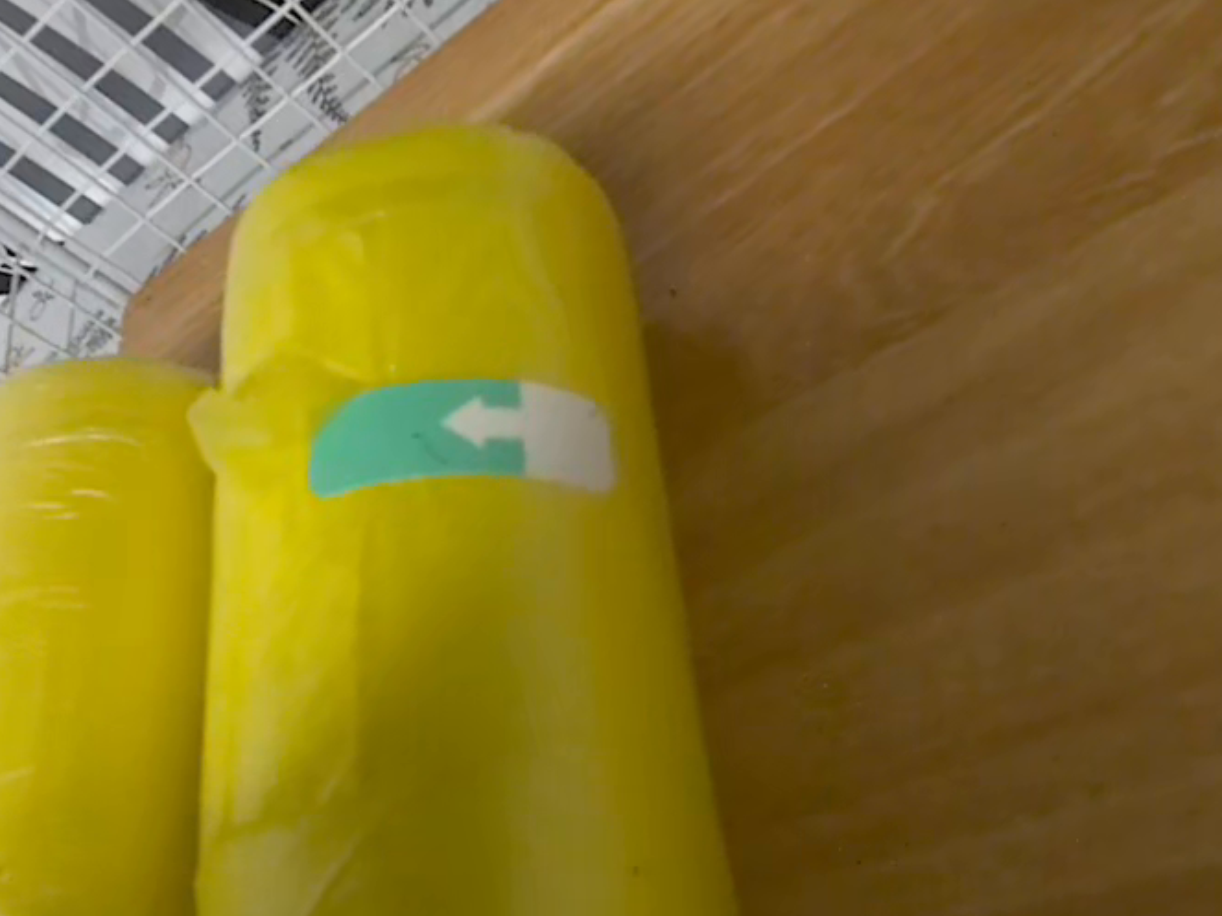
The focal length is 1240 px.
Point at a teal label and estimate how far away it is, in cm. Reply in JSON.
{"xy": [467, 426], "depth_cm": 11.4}
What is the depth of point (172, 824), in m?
0.125
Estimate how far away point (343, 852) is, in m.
0.097
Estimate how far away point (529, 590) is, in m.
0.107
